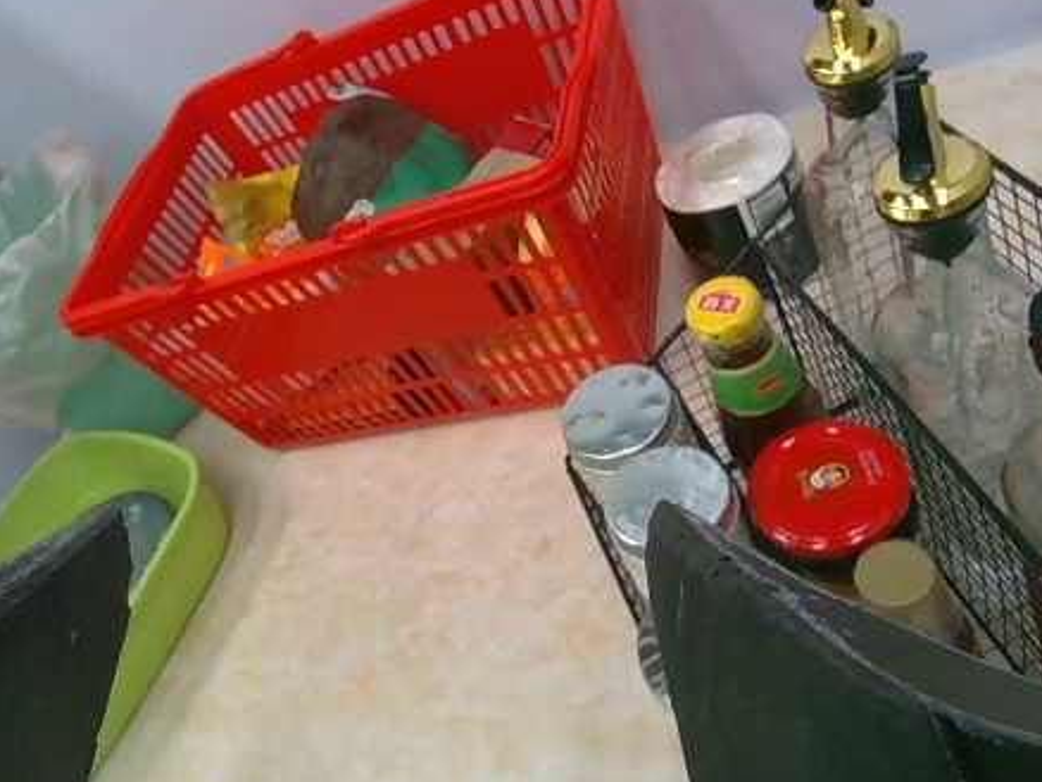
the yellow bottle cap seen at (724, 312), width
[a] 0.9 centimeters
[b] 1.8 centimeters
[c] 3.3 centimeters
c

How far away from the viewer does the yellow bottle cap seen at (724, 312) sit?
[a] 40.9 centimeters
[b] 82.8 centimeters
a

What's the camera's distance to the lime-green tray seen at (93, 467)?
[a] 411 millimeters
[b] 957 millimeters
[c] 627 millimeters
b

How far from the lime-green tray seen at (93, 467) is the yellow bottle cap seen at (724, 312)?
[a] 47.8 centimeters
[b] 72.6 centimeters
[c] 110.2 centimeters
b

